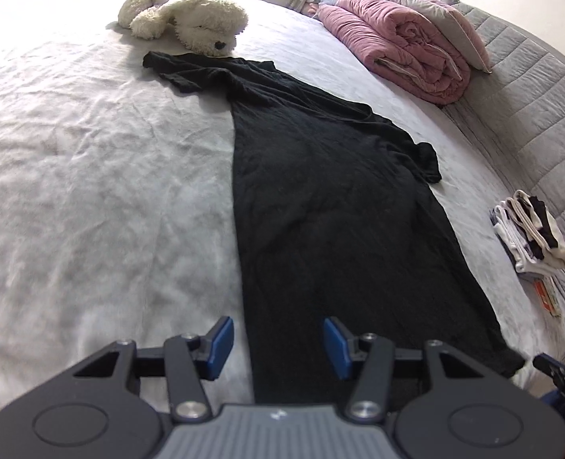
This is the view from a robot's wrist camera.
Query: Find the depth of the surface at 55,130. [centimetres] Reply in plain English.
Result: Its depth is about 21.2 cm.
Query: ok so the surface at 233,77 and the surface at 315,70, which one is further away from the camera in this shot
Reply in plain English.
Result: It's the surface at 315,70.
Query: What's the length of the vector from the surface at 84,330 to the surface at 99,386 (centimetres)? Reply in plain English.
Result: Straight line: 10.7 cm.
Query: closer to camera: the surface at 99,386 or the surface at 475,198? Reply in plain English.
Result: The surface at 99,386 is in front.
